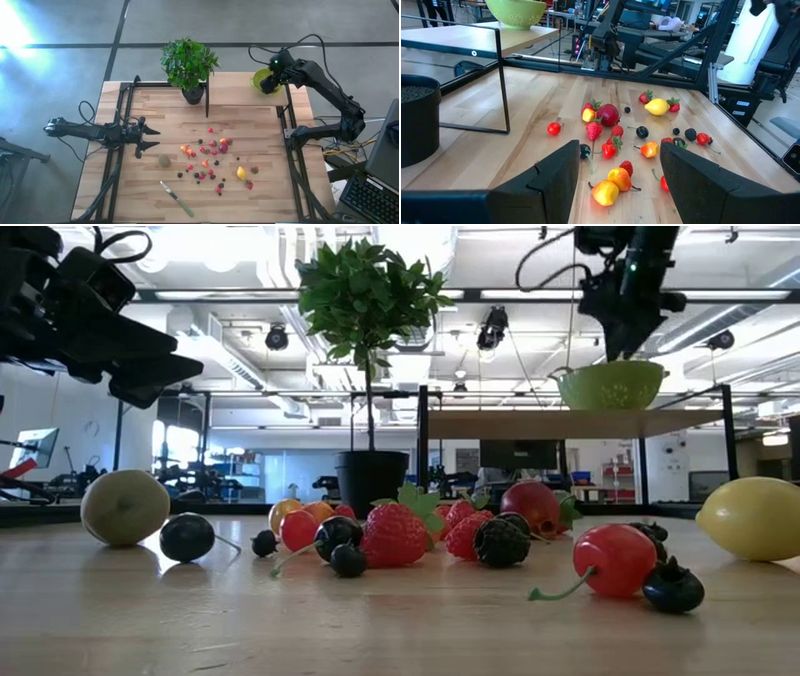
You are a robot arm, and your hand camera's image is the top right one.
how much distance between gripper fingers and the fruits @ [607, 149]
A. 193 cm
B. 25 cm
C. 49 cm
D. 97 cm
-> B. 25 cm
